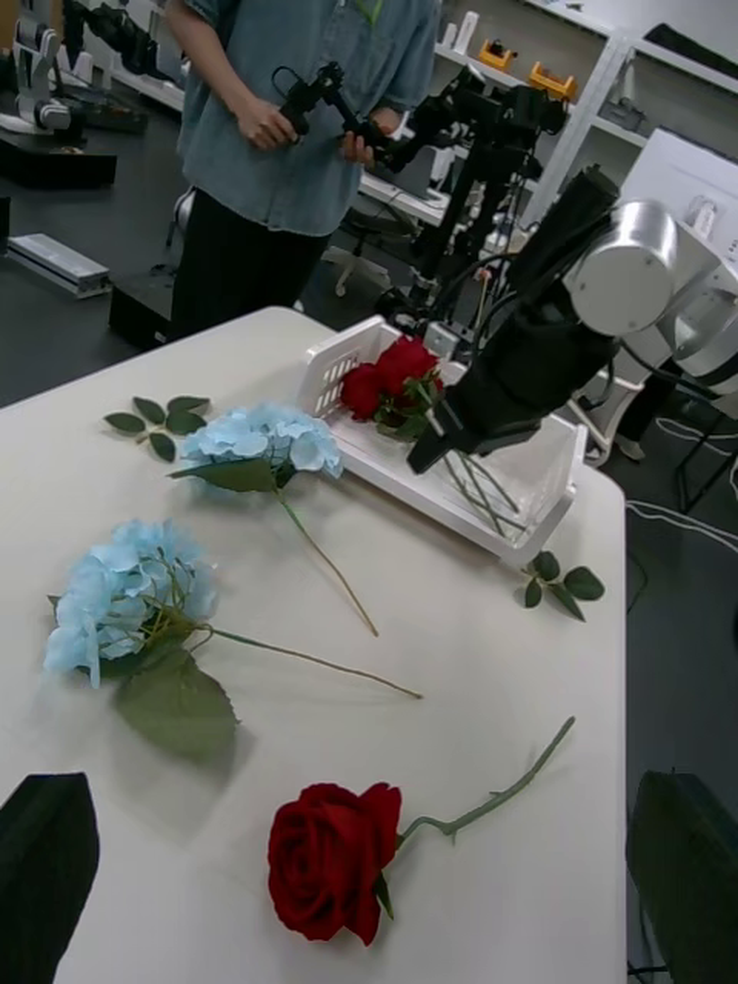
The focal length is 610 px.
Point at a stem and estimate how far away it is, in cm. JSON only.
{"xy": [452, 827], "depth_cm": 45.2}
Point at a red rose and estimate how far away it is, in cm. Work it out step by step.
Location: (326, 863)
Edge pixels: (268, 854), (384, 866)
Apparent size = √((384 - 268)² + (866 - 854)²) = 117 px
Actual size ≈ 7.2 cm
Distance from the camera = focal length · actual size / apparent size = 610 · 7.2 / 117 = 37.5 cm
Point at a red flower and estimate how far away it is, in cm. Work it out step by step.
Location: (362, 391)
Edge pixels: (358, 418), (363, 364)
Apparent size = √((363 - 358)² + (418 - 364)²) = 54 px
Actual size ≈ 7.6 cm
Distance from the camera = focal length · actual size / apparent size = 610 · 7.6 / 54 = 85.9 cm
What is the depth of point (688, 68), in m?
4.31
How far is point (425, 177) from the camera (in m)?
2.84
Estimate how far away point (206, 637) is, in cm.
51.0
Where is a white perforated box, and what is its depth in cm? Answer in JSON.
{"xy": [552, 494], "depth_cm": 74.5}
